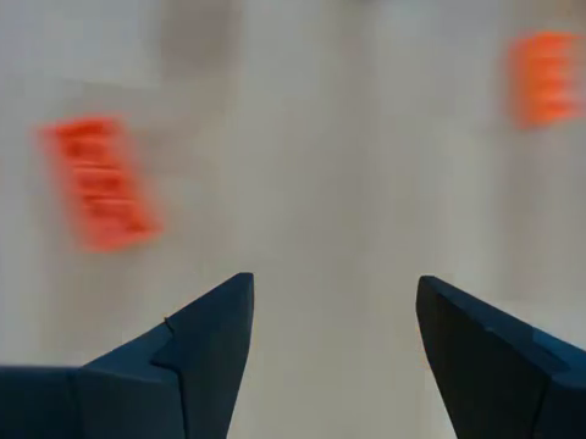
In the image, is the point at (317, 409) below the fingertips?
Yes.
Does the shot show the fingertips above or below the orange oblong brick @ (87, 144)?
Below.
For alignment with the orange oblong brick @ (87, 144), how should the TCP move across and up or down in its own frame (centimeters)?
Left 12.4 centimeters and up 2.4 centimeters.
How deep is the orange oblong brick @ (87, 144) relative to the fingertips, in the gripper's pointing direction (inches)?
4.4 inches.
